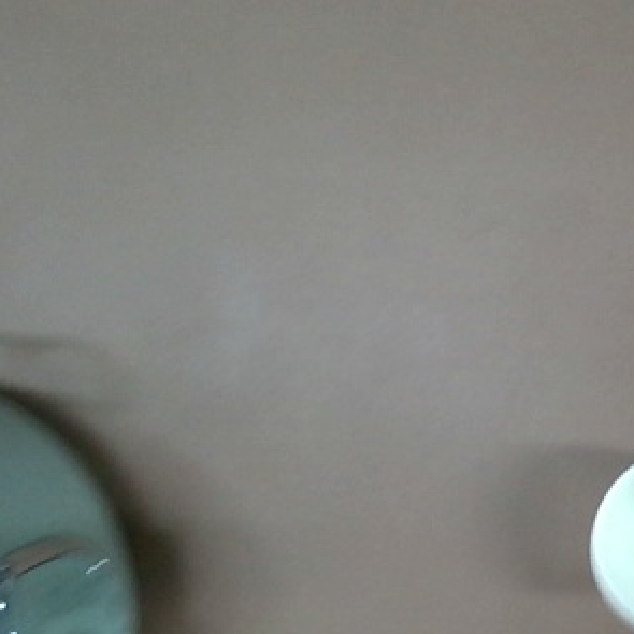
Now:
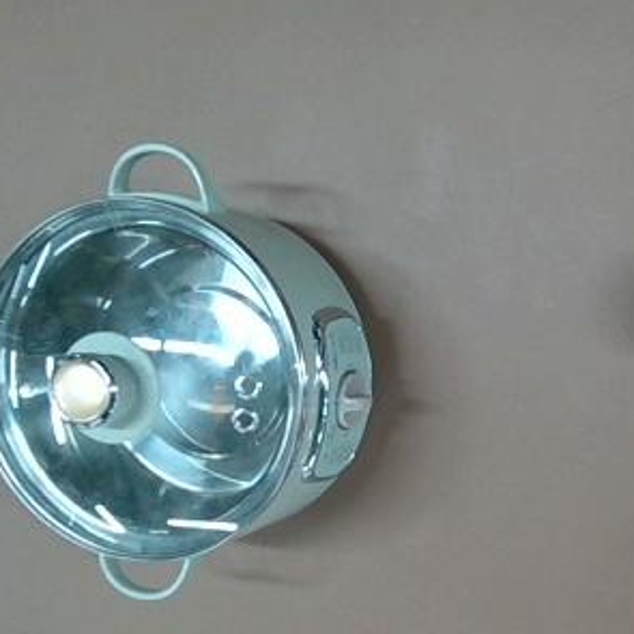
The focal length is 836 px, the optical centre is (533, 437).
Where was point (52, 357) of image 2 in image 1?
out of view
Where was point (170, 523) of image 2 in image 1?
out of view
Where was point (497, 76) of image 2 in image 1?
[325, 189]
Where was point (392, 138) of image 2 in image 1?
[175, 274]
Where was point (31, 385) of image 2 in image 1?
out of view
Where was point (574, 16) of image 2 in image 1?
[434, 108]
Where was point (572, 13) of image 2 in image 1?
[431, 105]
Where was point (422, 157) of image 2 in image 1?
[218, 302]
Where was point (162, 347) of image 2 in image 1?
out of view
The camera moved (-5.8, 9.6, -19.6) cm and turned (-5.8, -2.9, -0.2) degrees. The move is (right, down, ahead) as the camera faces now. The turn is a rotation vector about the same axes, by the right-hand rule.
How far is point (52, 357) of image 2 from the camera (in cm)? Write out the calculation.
In image 1: out of view, so can't triangulate
Depth by eye: about 57.3 cm
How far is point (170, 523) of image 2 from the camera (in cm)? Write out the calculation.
In image 1: out of view, so can't triangulate
Depth by eye: about 59.2 cm
